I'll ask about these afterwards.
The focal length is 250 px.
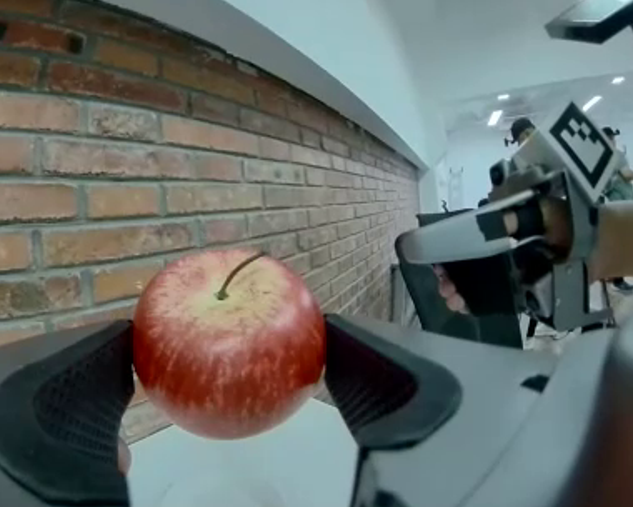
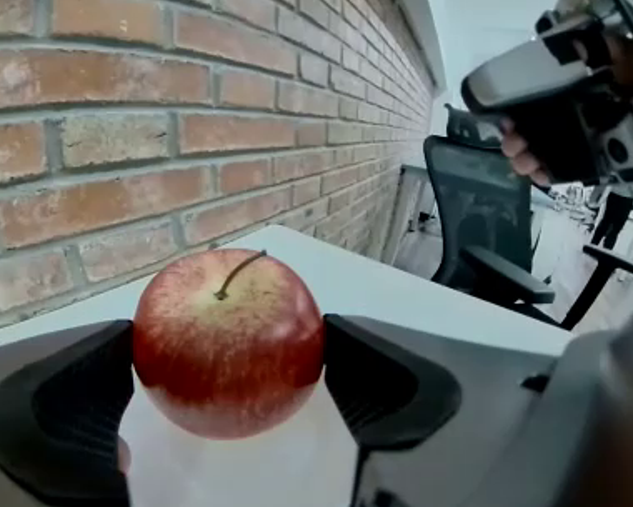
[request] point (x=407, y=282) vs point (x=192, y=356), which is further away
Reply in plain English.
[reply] Point (x=407, y=282) sits farther back.
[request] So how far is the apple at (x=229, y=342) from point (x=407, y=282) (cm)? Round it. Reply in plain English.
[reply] It comes to 30cm.
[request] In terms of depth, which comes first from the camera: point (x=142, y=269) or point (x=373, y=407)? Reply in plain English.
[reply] I'd say point (x=373, y=407).
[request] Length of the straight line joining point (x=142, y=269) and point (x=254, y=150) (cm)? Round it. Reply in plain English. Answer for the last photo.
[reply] It comes to 22cm.
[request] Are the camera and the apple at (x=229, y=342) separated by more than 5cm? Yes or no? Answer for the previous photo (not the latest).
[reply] Yes.
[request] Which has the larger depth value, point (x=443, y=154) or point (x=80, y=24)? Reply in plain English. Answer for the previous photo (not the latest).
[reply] Point (x=443, y=154), I'd say.
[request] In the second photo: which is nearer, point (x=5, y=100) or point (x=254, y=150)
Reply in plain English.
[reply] Point (x=5, y=100) is nearer the lens.
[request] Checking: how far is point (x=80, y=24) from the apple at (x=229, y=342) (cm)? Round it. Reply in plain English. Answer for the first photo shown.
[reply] Around 44cm.
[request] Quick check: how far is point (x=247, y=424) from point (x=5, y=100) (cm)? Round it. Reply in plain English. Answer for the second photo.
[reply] Close to 25cm.
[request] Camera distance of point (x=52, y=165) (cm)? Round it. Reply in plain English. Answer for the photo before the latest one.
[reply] 17cm, roughly.
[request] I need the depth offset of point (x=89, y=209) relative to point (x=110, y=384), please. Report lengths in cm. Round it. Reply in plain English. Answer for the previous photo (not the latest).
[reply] About 17cm further away.
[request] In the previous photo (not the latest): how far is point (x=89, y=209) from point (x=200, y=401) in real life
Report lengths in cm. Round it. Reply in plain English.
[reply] I'd say 31cm.
